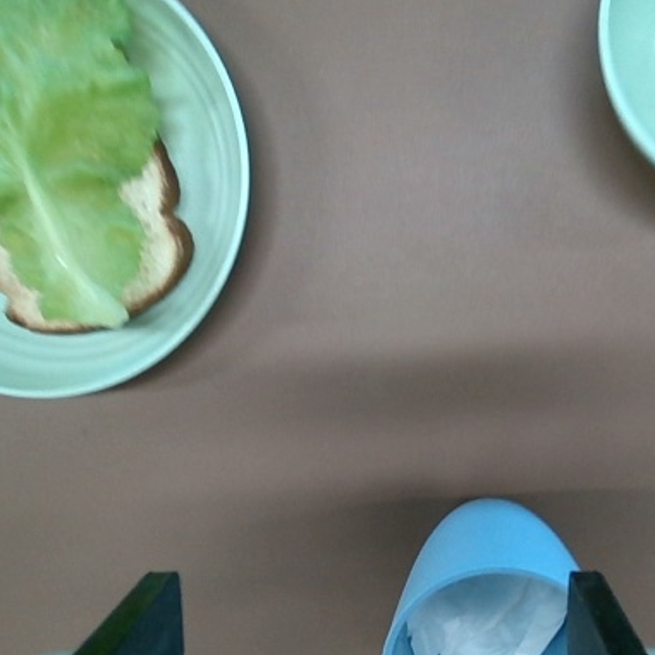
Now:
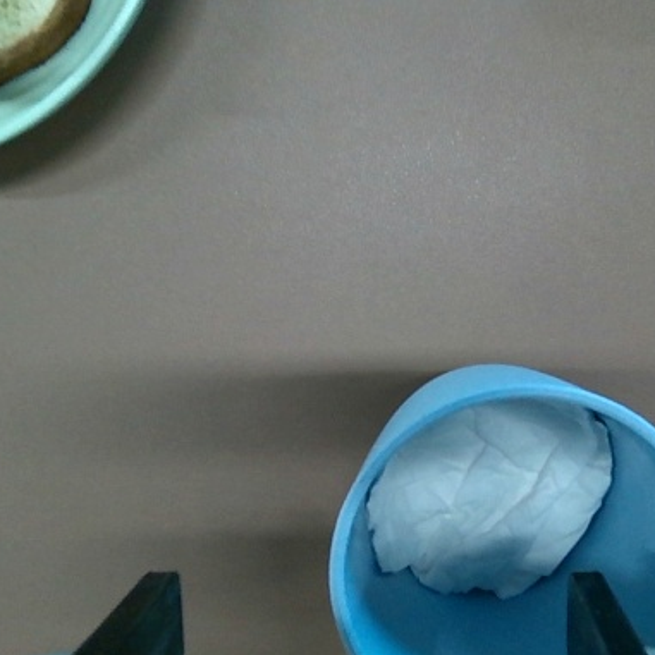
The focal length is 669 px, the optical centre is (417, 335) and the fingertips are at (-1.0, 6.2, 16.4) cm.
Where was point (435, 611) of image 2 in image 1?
out of view
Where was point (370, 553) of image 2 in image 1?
[409, 651]
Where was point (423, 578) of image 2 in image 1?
out of view
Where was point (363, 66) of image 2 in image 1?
[386, 278]
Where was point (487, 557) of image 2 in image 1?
[493, 645]
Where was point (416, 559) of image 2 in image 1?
[444, 649]
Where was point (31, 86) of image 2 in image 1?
[157, 316]
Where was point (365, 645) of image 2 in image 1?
out of view
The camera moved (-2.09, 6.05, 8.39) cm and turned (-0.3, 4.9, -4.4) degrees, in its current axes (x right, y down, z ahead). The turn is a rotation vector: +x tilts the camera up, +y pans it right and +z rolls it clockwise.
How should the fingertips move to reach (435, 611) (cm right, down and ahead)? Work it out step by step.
Same point in image 1: out of view, so can't triangulate
Depth ≈ 18.3 cm
Right of the camera = (x - centre x) · depth / focal length = (435 - 417) · 18.3 / 669 = 0.5 cm
Down from the camera = (y - centre y) · depth / focal length = (611 - 335) · 18.3 / 669 = 7.5 cm
From the fingertips = (right, down, depth) - fingertips = (0.5, 7.5, 18.3) - (-1.0, 6.2, 16.4) = (1.5, 1.3, 1.9) cm
Is that point where the fingertips would close? no
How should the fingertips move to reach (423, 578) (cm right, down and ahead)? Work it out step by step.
Same point in image 1: out of view, so can't triangulate
Depth ≈ 18.9 cm
Right of the camera = (x - centre x) · depth / focal length = (423 - 417) · 18.9 / 669 = 0.2 cm
Down from the camera = (y - centre y) · depth / focal length = (578 - 335) · 18.9 / 669 = 6.9 cm
From the fingertips = (right, down, depth) - fingertips = (0.2, 6.9, 18.9) - (-1.0, 6.2, 16.4) = (1.2, 0.7, 2.5) cm
Is that point where the fingertips would close? no
